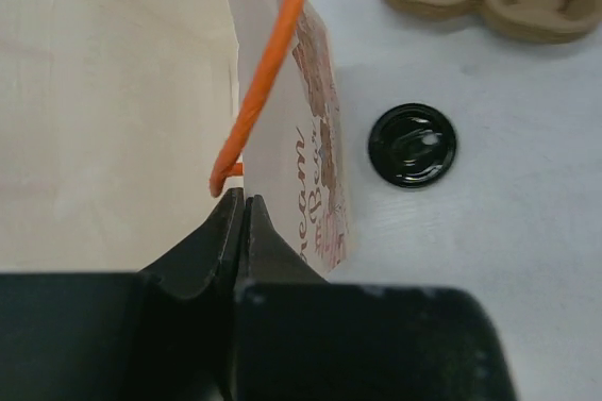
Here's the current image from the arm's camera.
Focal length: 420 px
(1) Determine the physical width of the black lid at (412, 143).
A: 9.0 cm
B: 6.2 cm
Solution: A
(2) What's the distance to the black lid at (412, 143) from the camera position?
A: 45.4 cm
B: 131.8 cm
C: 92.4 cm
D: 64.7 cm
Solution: A
